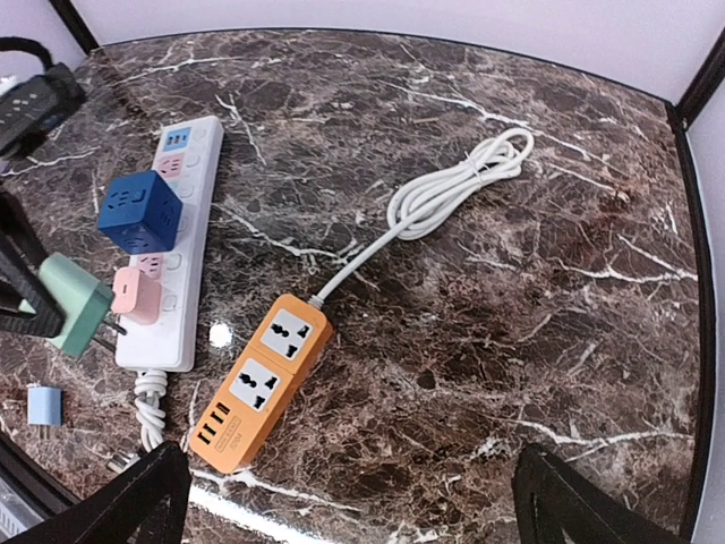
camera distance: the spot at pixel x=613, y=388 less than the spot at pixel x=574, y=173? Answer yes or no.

yes

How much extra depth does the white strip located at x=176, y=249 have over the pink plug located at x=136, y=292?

6.0cm

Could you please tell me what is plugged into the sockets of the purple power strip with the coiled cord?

The power strip with the coiled cord is orange rather than purple, and nothing is plugged into its sockets.

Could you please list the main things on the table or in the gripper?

Two power strips, cables, adapters and plugs

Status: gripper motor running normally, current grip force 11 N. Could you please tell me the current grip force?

The current grip force is 11 N.

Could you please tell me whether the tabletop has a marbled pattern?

Yes, the tabletop has a marbled pattern.

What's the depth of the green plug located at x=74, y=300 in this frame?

16.4cm

